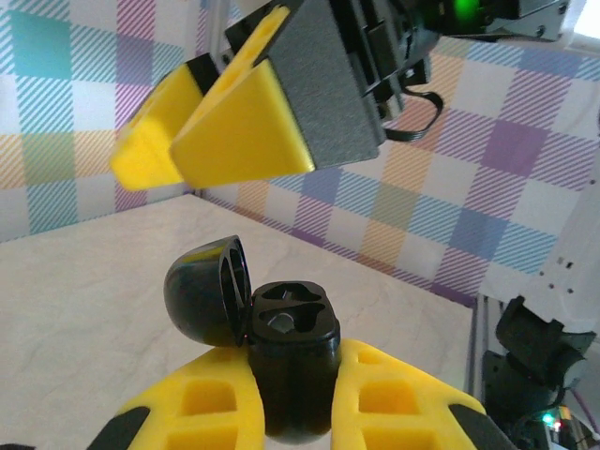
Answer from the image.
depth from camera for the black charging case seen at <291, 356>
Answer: 6.9 cm
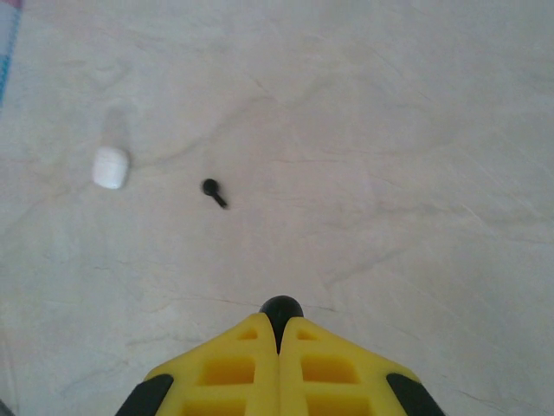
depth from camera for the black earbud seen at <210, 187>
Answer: 30.6 cm
